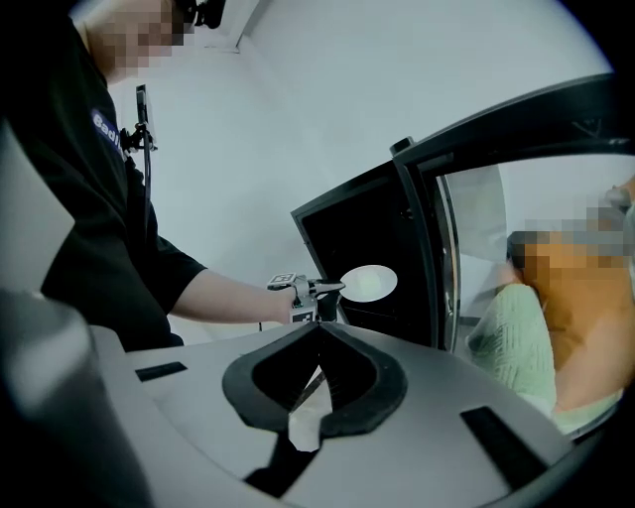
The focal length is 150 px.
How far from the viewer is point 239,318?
0.272 meters

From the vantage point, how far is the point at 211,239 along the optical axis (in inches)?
23.39

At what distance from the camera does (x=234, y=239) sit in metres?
0.653

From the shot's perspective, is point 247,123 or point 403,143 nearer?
point 403,143

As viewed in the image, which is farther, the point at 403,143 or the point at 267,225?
the point at 267,225

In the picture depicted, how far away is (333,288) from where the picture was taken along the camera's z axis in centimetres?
36.9

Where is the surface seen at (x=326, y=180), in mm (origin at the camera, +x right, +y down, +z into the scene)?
(47, -426, 846)

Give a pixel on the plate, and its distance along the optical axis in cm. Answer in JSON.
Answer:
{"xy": [369, 284], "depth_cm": 37.6}

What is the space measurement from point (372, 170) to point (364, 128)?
0.557 metres

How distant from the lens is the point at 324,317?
1.057ft

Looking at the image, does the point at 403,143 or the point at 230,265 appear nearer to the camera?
the point at 403,143

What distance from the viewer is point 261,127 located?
711 mm

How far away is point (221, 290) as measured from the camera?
0.263 m

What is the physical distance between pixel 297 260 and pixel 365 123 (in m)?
0.776

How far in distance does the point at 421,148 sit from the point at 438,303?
0.223 m

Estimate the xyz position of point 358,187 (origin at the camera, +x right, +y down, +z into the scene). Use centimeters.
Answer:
(7.6, -12.3, 27.0)

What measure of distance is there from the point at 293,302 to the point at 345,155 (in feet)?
2.473

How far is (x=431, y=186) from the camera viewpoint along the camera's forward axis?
0.475ft
